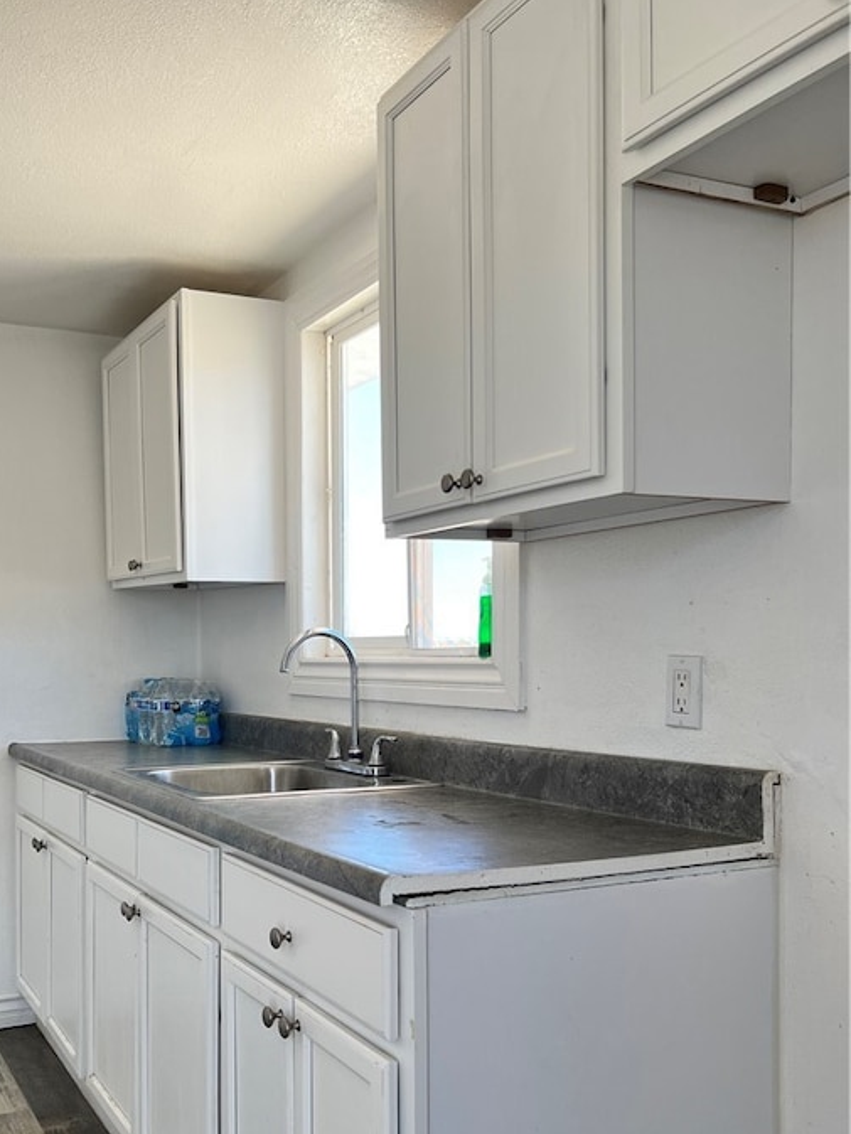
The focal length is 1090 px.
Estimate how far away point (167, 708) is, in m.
3.395
